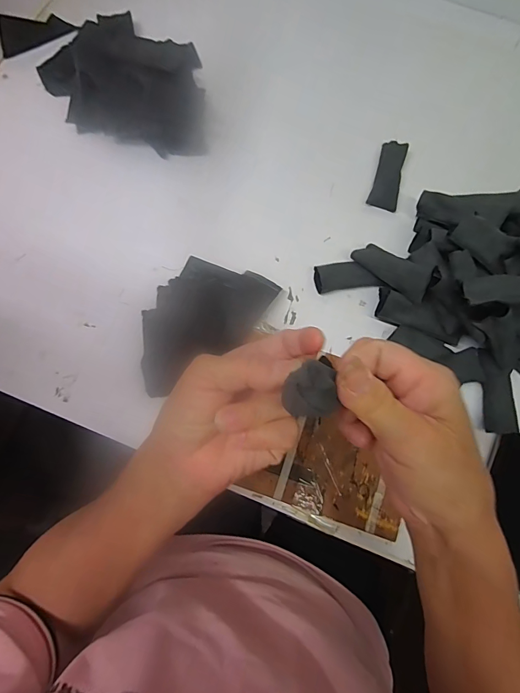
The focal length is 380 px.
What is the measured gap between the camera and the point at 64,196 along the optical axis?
0.524 m

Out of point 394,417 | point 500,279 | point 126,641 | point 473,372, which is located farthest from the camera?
point 473,372

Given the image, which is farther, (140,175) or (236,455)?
(140,175)

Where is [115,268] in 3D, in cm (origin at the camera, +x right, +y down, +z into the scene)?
(-18.8, -10.2, 49.2)

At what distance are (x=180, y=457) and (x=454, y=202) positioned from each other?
464mm

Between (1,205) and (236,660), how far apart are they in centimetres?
59.5

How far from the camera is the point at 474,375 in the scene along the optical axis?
44.8 centimetres

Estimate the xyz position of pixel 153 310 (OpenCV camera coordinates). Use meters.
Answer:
(-0.136, -0.046, 0.482)

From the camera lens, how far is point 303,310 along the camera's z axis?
48.8 centimetres

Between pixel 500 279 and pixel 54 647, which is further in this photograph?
pixel 500 279

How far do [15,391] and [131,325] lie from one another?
15.4cm

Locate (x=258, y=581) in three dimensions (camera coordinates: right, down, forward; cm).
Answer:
(-0.1, 22.9, 36.7)

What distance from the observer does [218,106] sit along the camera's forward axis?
579 mm

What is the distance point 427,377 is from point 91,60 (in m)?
0.665

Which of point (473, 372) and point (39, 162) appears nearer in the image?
point (473, 372)

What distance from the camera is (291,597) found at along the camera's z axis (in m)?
0.355

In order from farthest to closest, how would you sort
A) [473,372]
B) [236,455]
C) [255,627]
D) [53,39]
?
[53,39], [473,372], [255,627], [236,455]

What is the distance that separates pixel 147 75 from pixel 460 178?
49.5cm

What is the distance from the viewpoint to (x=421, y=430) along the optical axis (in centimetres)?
18.2

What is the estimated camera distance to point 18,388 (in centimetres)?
44.8

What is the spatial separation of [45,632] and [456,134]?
81.8 cm

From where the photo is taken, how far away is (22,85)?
1.872 ft

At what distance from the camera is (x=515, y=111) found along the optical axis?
62.5 cm
